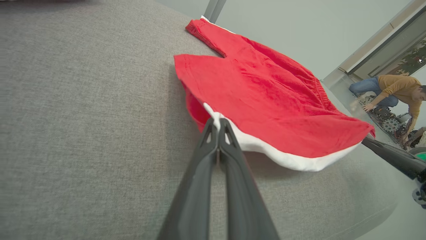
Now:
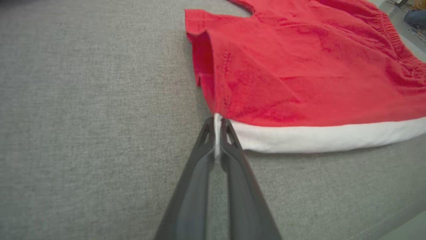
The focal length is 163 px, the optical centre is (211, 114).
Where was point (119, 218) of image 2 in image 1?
[79, 222]
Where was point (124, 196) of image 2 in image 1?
[86, 204]
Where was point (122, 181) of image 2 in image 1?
[88, 190]
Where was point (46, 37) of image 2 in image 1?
[42, 50]
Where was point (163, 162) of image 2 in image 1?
[126, 179]
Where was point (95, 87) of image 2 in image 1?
[79, 105]
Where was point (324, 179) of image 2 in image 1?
hidden
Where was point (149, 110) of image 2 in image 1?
[124, 133]
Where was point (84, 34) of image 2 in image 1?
[79, 55]
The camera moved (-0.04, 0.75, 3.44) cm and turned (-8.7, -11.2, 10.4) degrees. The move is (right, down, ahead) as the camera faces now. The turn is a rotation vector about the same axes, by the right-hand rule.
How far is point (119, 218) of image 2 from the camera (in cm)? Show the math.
Match in image 1: (79, 222)
Lens distortion: too large to triangulate
Depth by eye ~ 8.3 cm
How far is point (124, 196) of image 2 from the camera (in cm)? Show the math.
Match in image 1: (86, 204)
Lens distortion: too large to triangulate
Depth by eye ~ 8.8 cm
